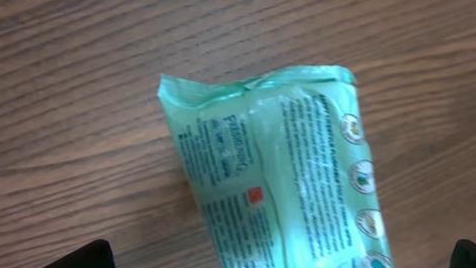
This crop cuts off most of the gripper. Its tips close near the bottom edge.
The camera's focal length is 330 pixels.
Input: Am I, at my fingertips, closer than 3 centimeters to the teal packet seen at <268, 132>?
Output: No
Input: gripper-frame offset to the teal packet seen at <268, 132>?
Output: 0.2 centimeters to the left, 2.5 centimeters up, 3.4 centimeters forward
